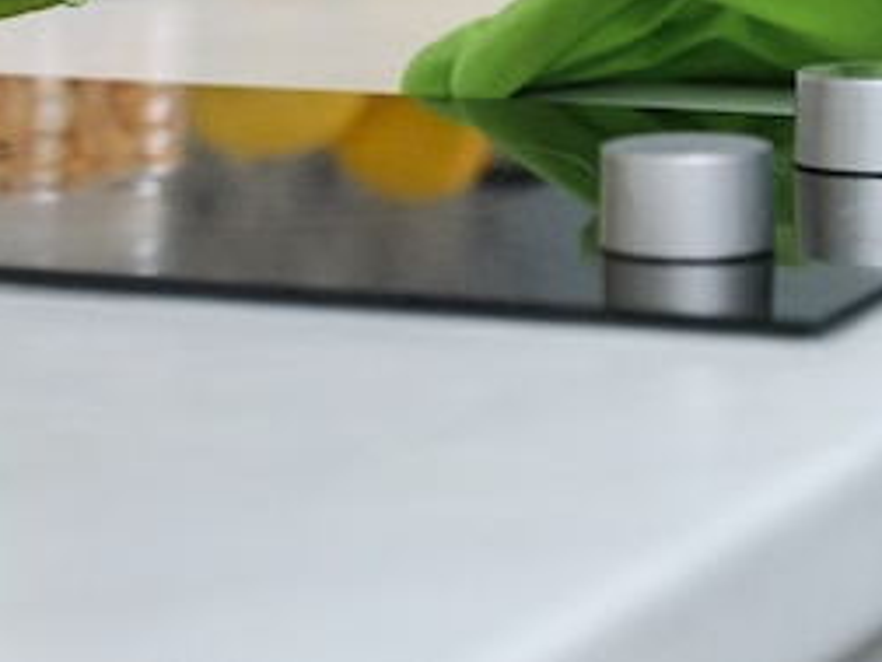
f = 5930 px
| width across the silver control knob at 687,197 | 4.1 centimetres |
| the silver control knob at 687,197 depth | 140.4 centimetres |
